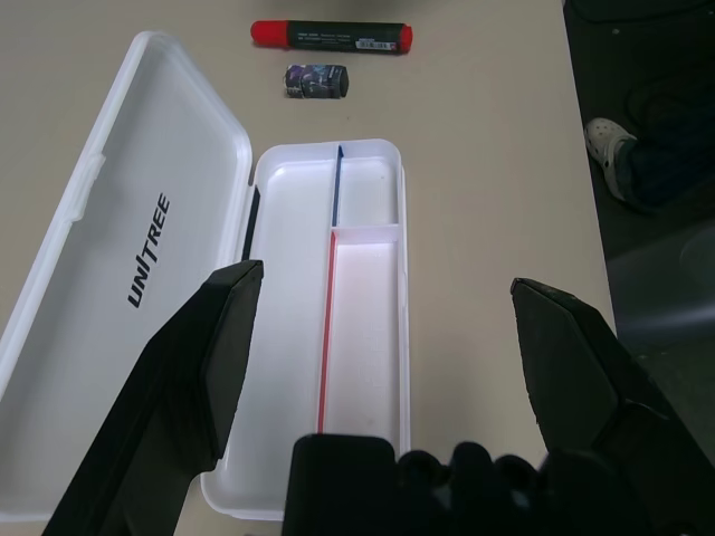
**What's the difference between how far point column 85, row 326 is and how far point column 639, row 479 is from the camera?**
80 millimetres

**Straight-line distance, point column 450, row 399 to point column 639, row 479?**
127 millimetres

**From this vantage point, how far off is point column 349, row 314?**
218 millimetres

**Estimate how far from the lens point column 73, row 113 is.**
333 millimetres

